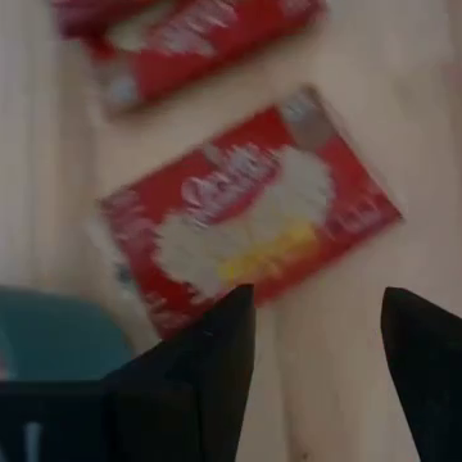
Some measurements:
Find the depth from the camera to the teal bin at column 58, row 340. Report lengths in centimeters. It's roughly 20.9 centimeters from the lens.
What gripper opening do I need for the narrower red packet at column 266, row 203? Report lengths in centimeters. Somewhere near 10.6 centimeters.
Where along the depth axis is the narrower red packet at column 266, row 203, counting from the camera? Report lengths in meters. It's roughly 0.255 meters from the lens.
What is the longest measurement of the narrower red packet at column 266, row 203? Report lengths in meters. Estimated 0.161 meters.
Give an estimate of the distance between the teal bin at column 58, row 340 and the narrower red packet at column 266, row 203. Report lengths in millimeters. ~134 millimeters
